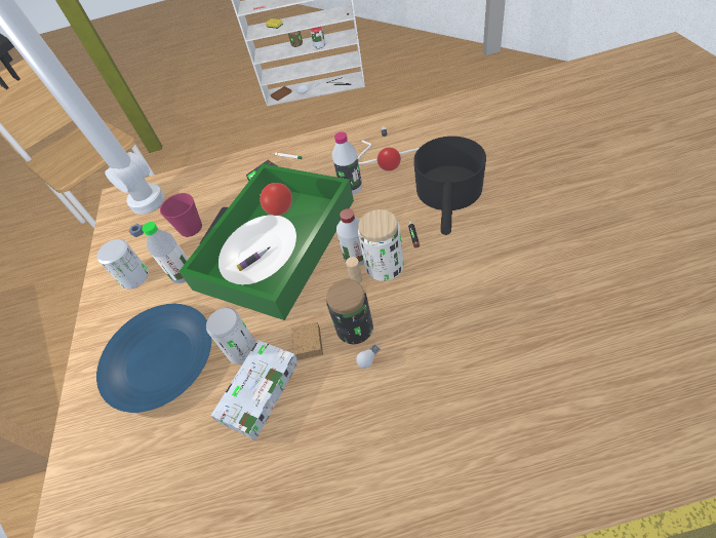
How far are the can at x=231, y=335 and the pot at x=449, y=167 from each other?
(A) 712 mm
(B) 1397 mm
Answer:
A
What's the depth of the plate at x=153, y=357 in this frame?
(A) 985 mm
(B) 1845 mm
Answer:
A
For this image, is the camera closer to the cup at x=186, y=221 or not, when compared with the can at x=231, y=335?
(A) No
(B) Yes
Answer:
A
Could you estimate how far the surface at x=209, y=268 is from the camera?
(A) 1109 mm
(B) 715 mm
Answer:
A
